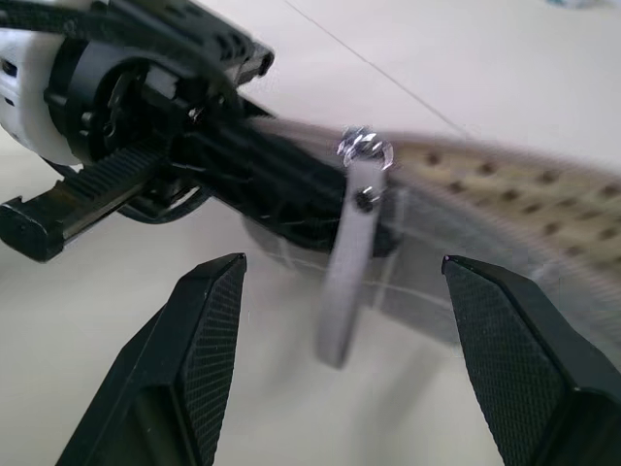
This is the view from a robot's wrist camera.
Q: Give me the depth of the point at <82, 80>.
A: Approximately 108 mm.
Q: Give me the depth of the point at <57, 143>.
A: Approximately 127 mm.
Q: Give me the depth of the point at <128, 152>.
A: Approximately 115 mm.
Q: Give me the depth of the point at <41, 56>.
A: Approximately 109 mm.
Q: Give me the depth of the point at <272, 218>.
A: Approximately 118 mm.
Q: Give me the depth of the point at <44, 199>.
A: Approximately 95 mm.
